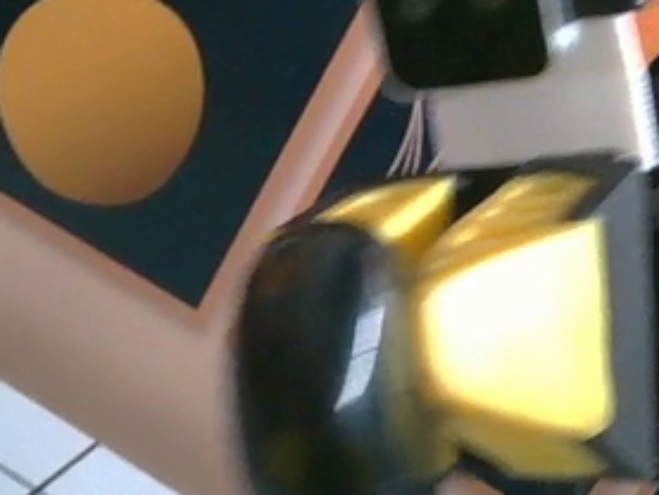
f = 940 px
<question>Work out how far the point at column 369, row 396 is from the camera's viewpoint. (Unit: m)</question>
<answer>0.118 m.</answer>
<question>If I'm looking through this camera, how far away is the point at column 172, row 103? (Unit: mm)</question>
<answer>765 mm.</answer>
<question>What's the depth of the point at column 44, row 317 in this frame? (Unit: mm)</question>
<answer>814 mm.</answer>
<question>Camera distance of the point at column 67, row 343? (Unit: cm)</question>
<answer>81.3 cm.</answer>
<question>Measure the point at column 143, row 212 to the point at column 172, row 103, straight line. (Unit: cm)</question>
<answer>9.3 cm.</answer>
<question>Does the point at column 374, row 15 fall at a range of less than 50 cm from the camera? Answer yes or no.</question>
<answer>Yes.</answer>
